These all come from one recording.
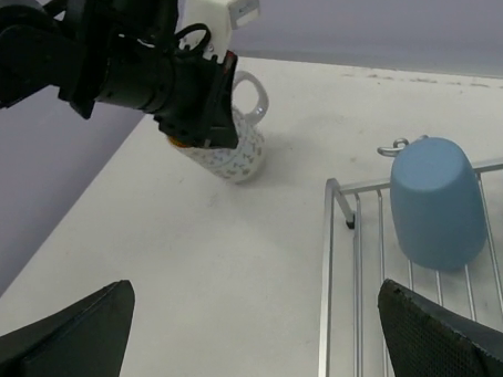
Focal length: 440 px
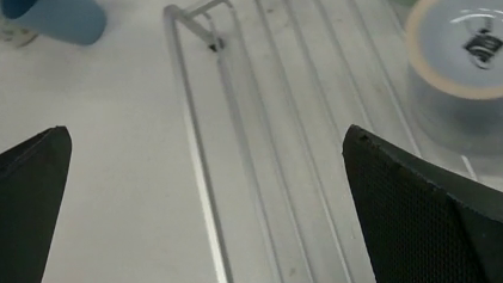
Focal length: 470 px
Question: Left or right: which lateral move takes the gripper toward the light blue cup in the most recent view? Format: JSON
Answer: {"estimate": "left"}

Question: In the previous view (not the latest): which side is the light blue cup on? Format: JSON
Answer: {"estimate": "right"}

